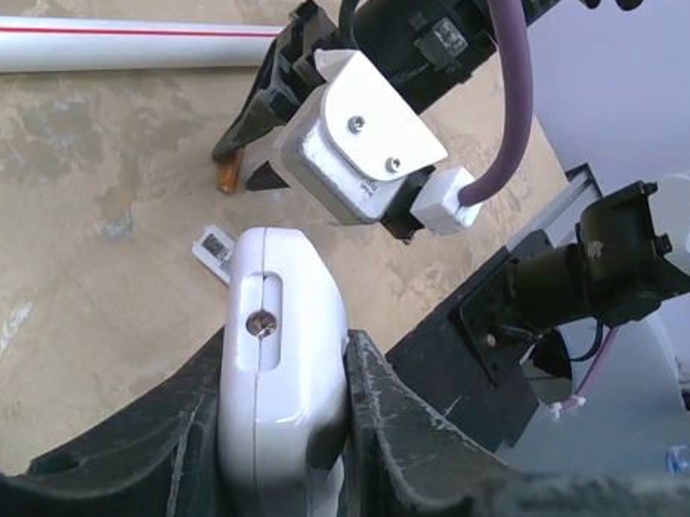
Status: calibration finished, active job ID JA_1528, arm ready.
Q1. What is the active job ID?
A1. JA_1528

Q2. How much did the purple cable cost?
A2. The photo can't show what the cable cost.

Q3. how far is it the point seen at (x=279, y=288) to pixel (x=176, y=220)
I need it in inches. No need to be exact.
A3. ~9 in.

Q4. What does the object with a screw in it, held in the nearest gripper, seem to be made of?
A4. It seems to be made of glossy hard plastic.

Q5. Pixel (x=599, y=365) to pixel (x=540, y=439), how far (inches)? No need to be exact.
A5. ~4 in.

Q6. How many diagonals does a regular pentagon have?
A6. A regular pentagon has five diagonals.

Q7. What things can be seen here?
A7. Robot arms, grippers, a white plastic object, cables, a white tube, a small label and a worn tabletop.

